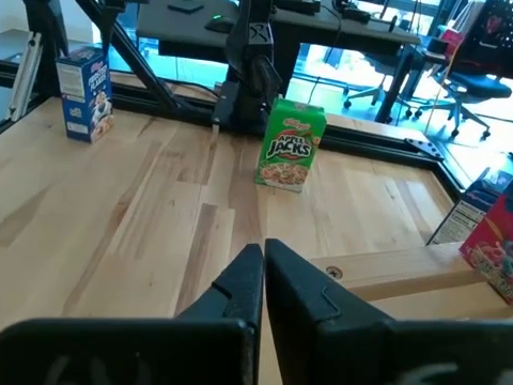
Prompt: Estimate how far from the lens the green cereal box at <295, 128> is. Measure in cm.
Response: roughly 46.4 cm

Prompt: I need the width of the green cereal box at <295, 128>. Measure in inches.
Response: roughly 2.8 in

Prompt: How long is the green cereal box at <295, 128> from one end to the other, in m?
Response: roughly 0.127 m

